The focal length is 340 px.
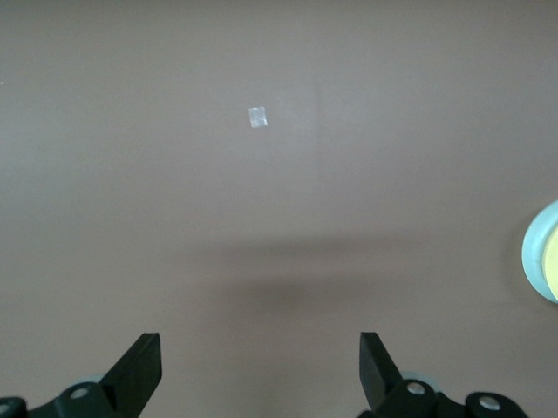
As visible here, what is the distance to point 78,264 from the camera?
22.99 inches

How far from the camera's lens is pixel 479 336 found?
0.558 m

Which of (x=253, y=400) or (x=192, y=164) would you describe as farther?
(x=253, y=400)

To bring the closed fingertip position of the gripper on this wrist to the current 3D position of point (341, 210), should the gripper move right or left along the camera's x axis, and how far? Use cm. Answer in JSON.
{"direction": "right", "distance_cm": 10.6}

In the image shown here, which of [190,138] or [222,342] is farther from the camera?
[222,342]

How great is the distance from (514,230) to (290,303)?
37.8 cm

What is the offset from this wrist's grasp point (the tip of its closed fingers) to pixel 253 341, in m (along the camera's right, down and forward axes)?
(-0.039, 0.161, 0.419)

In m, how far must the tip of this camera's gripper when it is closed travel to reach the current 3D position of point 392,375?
0.069

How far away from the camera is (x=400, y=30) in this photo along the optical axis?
0.503 meters

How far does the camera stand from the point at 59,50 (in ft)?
1.762

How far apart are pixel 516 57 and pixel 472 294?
372 mm

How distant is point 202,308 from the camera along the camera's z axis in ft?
1.904

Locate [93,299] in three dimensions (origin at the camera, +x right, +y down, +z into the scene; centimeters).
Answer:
(-33.1, 15.2, 59.0)

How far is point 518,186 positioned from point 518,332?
0.241m

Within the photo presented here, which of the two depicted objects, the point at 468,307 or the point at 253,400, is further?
the point at 253,400

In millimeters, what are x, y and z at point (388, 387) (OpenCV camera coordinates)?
(36, 59, 113)

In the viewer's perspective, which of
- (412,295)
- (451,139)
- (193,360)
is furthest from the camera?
(193,360)

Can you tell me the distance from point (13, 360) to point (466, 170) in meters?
0.856

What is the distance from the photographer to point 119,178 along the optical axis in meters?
0.559

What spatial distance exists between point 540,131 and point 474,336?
0.342 metres

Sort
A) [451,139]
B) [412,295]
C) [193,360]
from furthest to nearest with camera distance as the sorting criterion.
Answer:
[193,360], [412,295], [451,139]

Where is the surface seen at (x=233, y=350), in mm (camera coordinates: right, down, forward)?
(-85, 241, 587)

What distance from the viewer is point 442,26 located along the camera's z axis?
49.9 cm

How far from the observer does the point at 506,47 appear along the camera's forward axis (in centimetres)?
49.7

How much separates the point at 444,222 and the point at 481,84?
217mm

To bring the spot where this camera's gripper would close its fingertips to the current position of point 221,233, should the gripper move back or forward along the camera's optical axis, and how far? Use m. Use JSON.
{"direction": "forward", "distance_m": 0.397}

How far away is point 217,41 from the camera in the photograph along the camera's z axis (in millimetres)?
521
